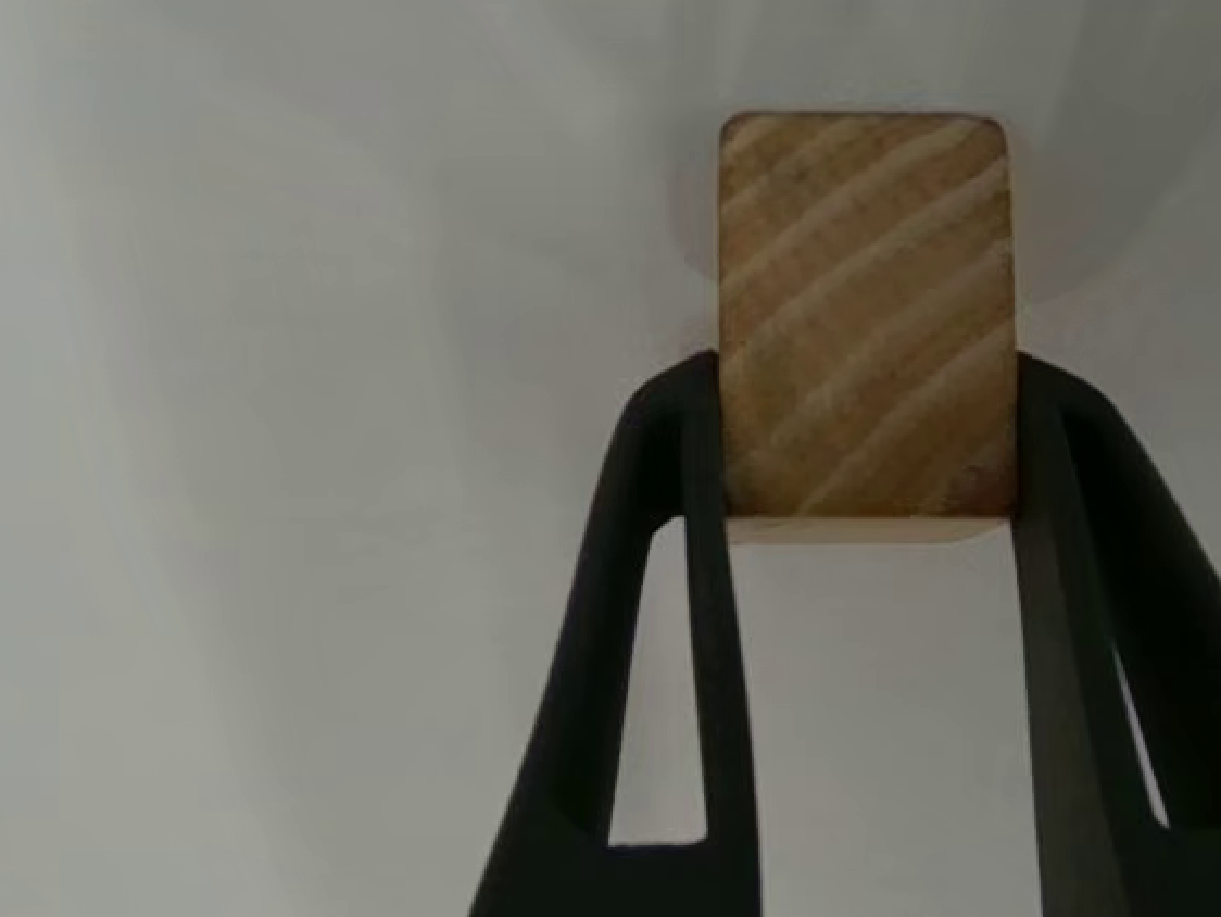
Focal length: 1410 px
Prompt: How far should the jaws open to grab the small tan block near (863, 307)?
A) 94 mm
B) 38 mm
C) 24 mm
D) 60 mm
Response: C)

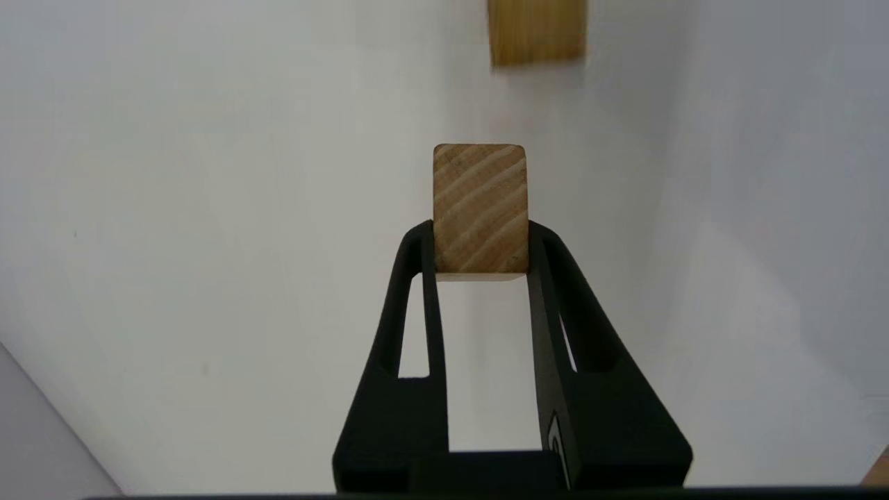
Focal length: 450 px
Prompt: How far should the jaws open to grab the triangular block near (479, 202)?
A) 25 mm
B) 49 mm
Response: A)

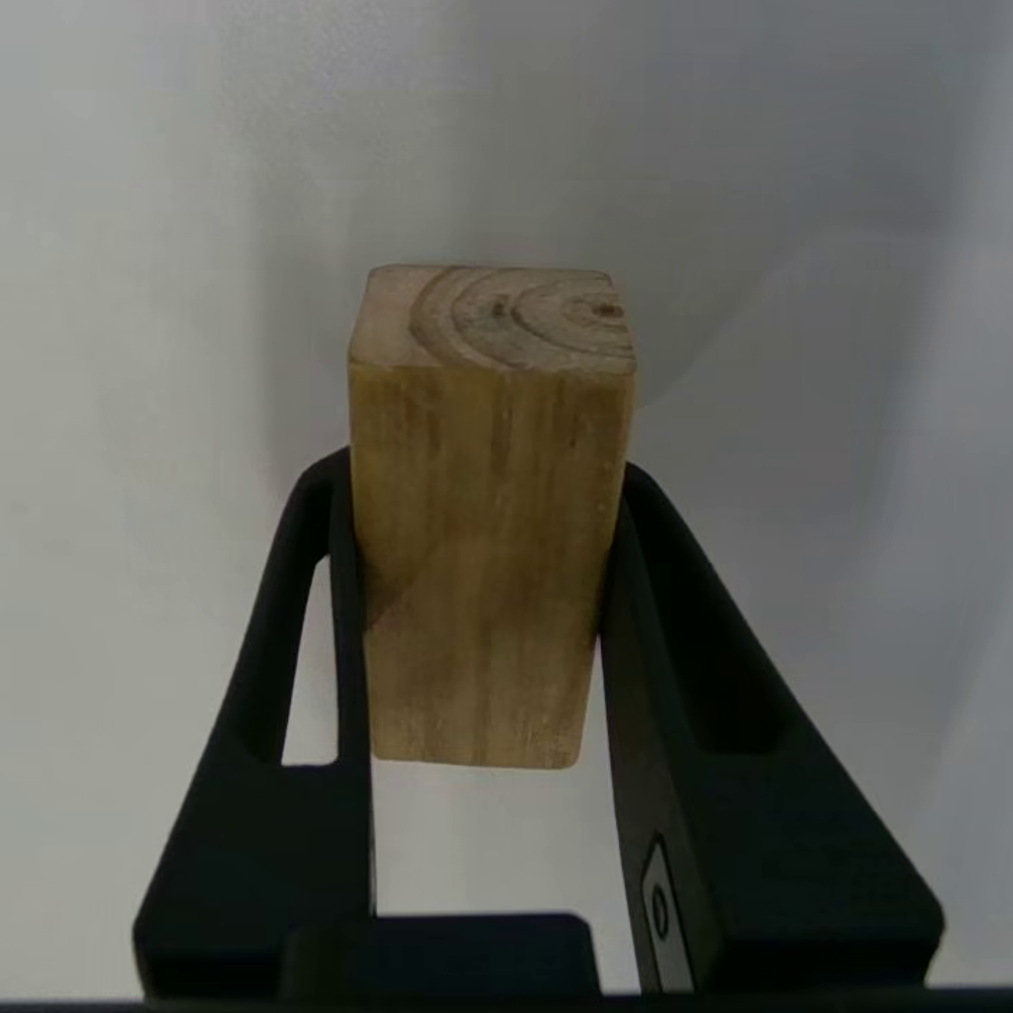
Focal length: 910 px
Prompt: How far should the jaws open to grab the arched building block near (491, 550)? No need to be exact.
Response: 29 mm

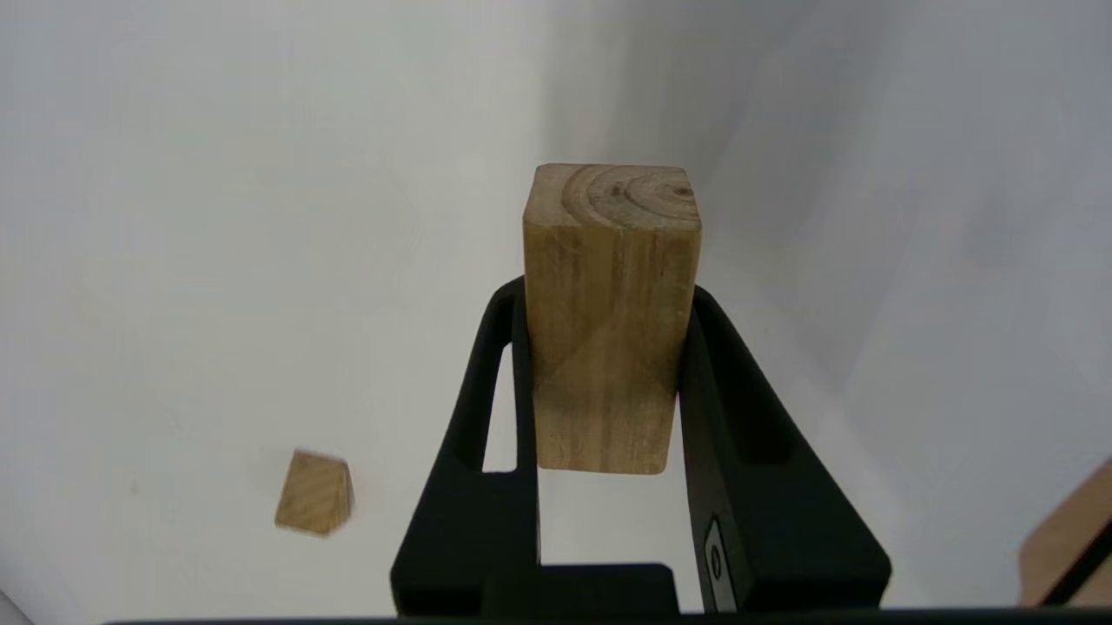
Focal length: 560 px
Prompt: How far should the jaws open to grab the chunky arched block near (609, 322)?
A) 29 mm
B) 13 mm
Response: A)

